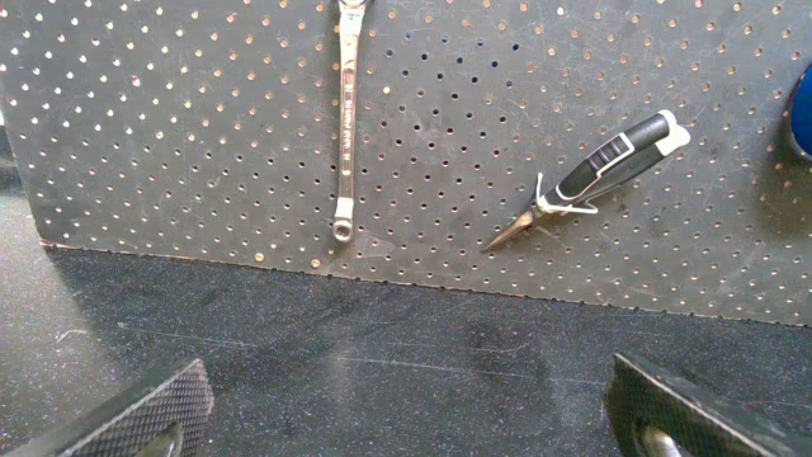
(1) distance left right from fingers to the pegboard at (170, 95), in inches?
Solution: 7.7 inches left
(2) Left or right of the gripper: the long silver wrench?
Solution: left
(3) Before grasping, in my camera's picture, do I need to go up or down to point straight at the long silver wrench?
Solution: up
